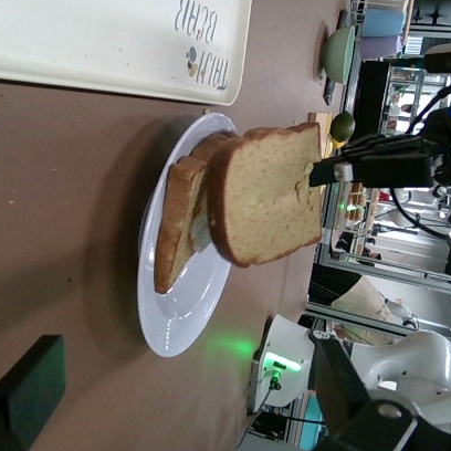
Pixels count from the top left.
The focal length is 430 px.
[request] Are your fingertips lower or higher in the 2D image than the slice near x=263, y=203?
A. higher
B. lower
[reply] B. lower
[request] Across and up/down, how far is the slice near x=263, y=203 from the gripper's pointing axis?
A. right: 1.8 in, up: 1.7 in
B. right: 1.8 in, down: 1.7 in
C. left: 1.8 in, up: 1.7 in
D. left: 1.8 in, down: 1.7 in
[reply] A. right: 1.8 in, up: 1.7 in
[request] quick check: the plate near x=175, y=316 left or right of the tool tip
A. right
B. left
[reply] B. left
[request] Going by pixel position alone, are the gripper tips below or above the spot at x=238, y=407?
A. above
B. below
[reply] A. above
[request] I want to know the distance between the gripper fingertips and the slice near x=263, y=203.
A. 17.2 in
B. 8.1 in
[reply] B. 8.1 in
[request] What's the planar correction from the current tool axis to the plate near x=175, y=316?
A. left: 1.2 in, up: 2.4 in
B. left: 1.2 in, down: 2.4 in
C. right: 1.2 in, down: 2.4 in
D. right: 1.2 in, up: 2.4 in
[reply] B. left: 1.2 in, down: 2.4 in
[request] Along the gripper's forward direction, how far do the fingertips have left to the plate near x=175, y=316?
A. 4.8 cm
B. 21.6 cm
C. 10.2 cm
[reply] B. 21.6 cm
